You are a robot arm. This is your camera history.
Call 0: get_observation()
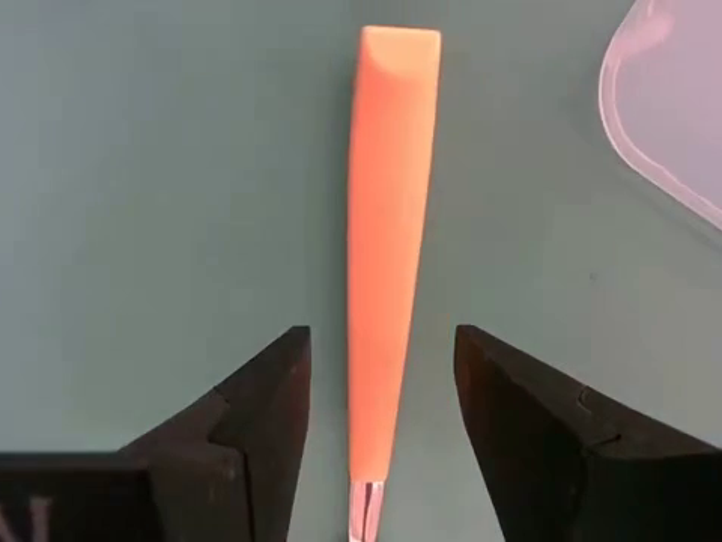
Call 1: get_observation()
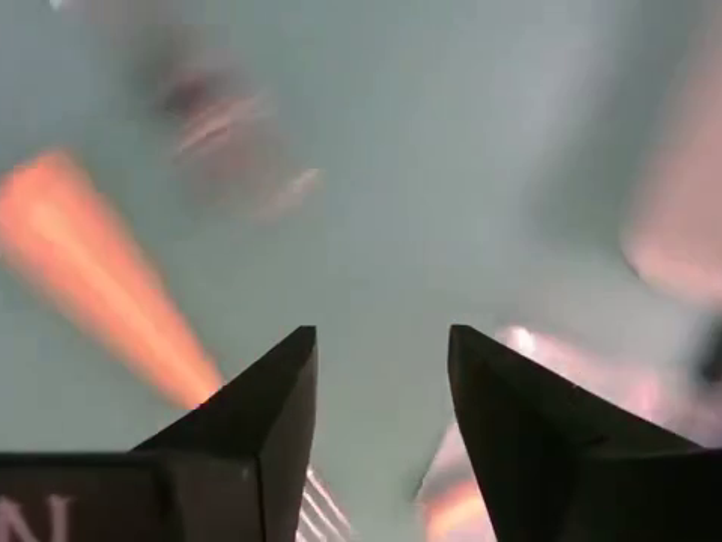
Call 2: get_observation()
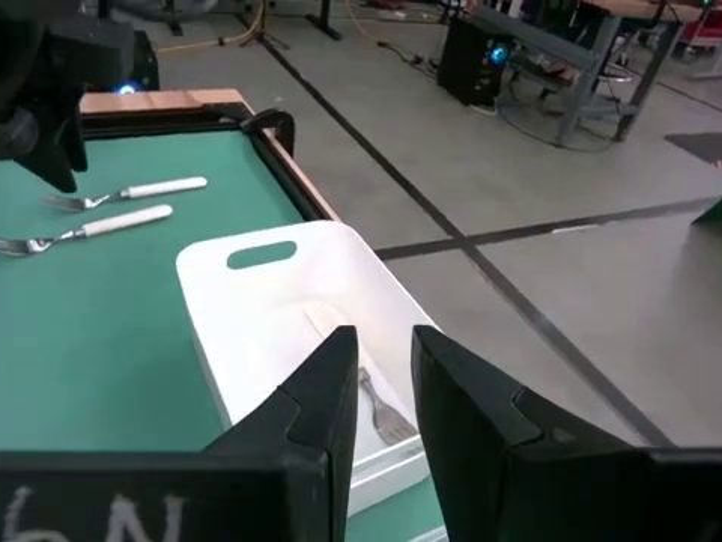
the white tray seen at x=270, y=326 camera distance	0.403 m
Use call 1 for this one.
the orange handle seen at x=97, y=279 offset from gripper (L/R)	0.101 m left
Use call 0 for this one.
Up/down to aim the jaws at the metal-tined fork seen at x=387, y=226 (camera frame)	Up
